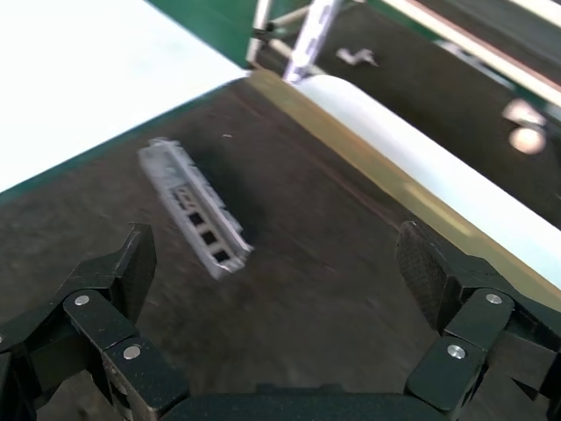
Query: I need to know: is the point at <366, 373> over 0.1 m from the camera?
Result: Yes
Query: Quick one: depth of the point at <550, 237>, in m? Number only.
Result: 0.454
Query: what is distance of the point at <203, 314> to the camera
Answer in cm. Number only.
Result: 28.1
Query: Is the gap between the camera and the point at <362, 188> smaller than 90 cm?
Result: Yes
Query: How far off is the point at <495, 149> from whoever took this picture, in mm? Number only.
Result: 1289
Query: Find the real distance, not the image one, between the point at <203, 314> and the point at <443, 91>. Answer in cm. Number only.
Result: 133.5
